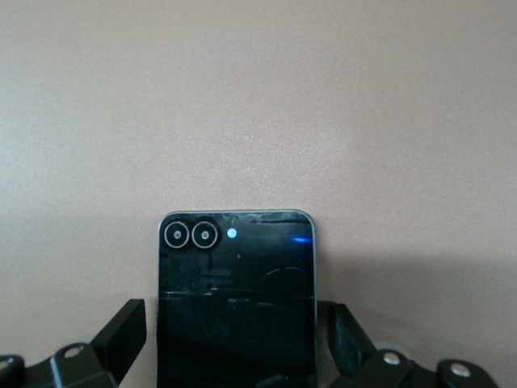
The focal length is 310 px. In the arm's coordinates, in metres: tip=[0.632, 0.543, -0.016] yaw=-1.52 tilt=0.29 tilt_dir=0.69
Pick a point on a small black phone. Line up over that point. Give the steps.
Small black phone: at (233, 298)
Going straight down, the gripper lands at: (239, 309)
Offset right in the picture ≈ 0.004 m
Offset up in the picture ≈ 0.011 m
Picture right, in the arm's axes = (cos(yaw), sin(yaw)) = (cos(-1.52), sin(-1.52)) = (0.051, -0.999)
Picture up, in the arm's axes = (-sin(yaw), cos(yaw)) = (0.999, 0.051)
Move = offset right × picture right + offset up × picture up = 0.004 × (0.051, -0.999) + 0.011 × (0.999, 0.051) = (0.011, -0.003) m
Goal = tip + move = (0.632, 0.543) + (0.011, -0.003) = (0.643, 0.540) m
Length of the move = √(0.011² + (-0.003)²) = 0.011 m
Lined up before the move (within 0.02 m)? 0.011 < 0.02, so yes
